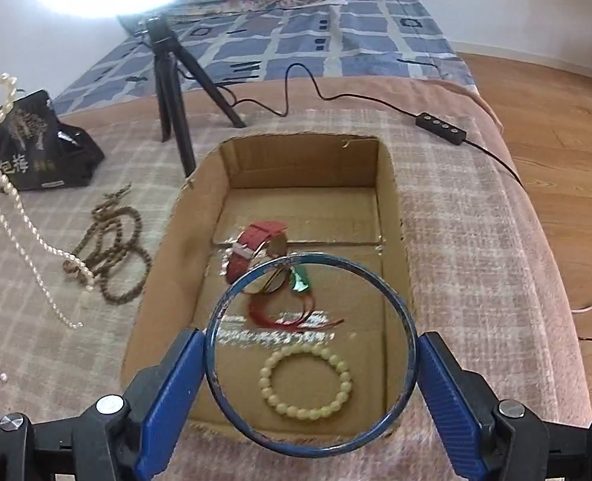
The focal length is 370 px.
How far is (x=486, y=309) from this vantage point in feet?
0.86

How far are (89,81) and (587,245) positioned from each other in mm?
1323

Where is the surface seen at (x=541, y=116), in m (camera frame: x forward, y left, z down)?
(1.020, -0.867, -0.440)

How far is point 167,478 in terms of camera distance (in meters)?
0.21

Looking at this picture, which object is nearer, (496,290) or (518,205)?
(496,290)

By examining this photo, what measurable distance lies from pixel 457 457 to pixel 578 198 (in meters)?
1.00

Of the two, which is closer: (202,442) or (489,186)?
(202,442)

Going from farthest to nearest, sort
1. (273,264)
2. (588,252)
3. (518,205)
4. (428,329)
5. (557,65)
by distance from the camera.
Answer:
1. (557,65)
2. (588,252)
3. (518,205)
4. (428,329)
5. (273,264)

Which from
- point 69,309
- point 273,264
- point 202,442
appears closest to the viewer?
point 273,264

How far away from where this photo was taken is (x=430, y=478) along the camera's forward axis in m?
0.19

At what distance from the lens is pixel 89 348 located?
0.914ft

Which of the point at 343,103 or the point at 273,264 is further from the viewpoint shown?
the point at 343,103

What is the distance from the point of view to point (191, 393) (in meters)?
0.10

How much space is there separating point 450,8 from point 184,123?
1.48m

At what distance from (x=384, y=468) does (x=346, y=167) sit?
0.27 metres

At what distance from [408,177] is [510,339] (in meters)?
0.20

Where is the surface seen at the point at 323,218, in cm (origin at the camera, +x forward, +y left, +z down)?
(34.0, -2.6, -2.0)

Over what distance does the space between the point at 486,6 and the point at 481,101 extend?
1.22 meters

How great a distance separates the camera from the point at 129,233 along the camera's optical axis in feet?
1.20

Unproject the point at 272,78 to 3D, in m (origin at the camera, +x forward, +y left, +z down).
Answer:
(0.603, 0.044, -0.288)

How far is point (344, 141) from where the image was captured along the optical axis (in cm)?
33.0

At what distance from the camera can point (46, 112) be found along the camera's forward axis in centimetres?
36.5

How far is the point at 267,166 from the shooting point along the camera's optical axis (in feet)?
1.19
